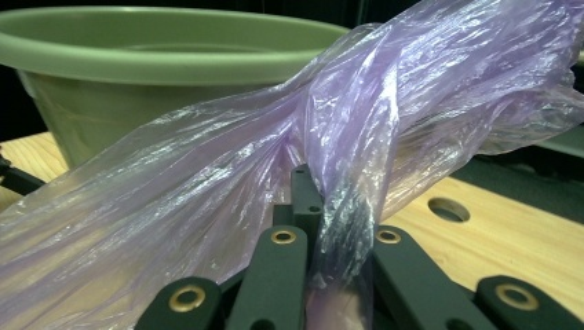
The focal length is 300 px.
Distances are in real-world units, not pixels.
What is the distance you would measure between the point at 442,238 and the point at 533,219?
0.457ft

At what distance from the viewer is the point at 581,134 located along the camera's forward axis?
146.2 centimetres

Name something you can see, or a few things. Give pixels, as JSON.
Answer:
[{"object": "bunched bag", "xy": [208, 206]}]

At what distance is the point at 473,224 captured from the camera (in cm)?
34.9

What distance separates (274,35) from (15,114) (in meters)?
1.145

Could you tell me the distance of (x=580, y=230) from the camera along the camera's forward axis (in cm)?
35.5

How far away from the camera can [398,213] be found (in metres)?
0.360

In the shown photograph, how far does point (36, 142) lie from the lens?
444mm

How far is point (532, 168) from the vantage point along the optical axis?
1807mm

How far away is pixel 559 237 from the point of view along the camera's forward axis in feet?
1.118

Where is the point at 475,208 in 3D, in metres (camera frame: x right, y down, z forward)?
(0.234, 0.055, 0.378)

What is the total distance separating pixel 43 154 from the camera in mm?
417

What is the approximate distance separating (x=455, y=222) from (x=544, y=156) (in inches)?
74.95

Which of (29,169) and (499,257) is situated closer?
(499,257)

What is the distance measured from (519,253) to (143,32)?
439mm

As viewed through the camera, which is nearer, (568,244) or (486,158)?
(568,244)

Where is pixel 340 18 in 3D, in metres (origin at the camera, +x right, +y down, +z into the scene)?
(0.239, -0.708, 1.440)
